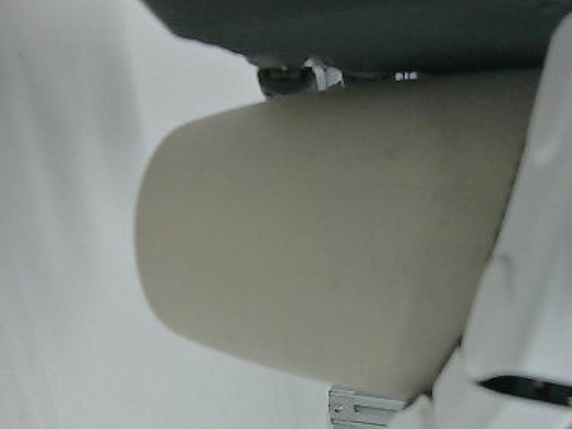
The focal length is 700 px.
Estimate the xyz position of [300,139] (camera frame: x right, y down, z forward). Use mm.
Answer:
(3, -15, 139)

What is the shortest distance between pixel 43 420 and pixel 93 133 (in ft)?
0.392

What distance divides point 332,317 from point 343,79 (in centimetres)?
5.1

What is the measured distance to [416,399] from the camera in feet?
0.415

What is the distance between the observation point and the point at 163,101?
0.365 meters

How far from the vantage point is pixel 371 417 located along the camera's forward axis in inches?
26.06

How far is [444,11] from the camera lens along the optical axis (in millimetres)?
95

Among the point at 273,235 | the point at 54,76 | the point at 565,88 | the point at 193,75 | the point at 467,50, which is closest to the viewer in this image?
the point at 565,88

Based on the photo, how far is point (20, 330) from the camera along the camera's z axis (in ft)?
0.902

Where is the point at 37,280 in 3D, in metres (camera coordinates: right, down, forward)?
(-0.095, 0.026, 0.283)

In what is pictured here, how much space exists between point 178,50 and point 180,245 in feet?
0.817

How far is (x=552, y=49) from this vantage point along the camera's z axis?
88 millimetres

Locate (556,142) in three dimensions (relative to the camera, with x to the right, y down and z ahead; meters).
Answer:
(0.034, -0.009, 0.086)

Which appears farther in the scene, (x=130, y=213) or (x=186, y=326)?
(x=130, y=213)

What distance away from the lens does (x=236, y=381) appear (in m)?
0.466

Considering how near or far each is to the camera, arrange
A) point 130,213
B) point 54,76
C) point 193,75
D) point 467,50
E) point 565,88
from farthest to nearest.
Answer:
1. point 193,75
2. point 130,213
3. point 54,76
4. point 467,50
5. point 565,88

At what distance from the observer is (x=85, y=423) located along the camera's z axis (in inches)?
12.43

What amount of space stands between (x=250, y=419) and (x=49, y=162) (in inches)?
10.54

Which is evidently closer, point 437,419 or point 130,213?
point 437,419

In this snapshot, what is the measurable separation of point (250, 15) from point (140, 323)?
266 millimetres

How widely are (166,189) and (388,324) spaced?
0.189 feet

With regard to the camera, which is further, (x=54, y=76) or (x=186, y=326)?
(x=54, y=76)

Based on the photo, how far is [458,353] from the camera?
108mm
